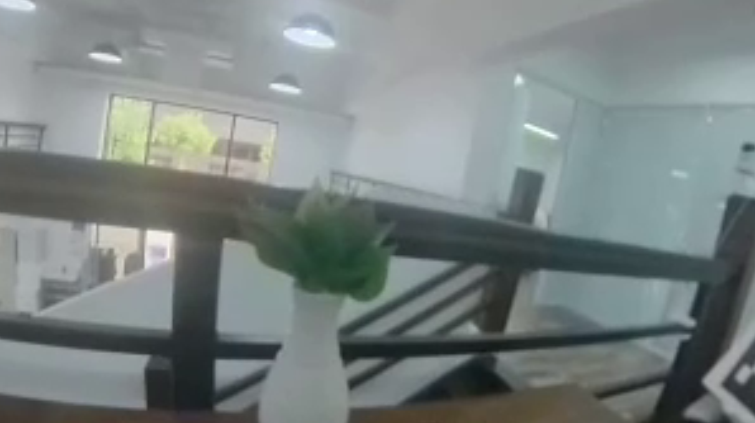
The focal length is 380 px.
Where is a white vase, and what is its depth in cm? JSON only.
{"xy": [300, 404], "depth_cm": 37.6}
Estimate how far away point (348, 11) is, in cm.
439.4
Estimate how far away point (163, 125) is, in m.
4.90
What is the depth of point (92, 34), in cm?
402.6
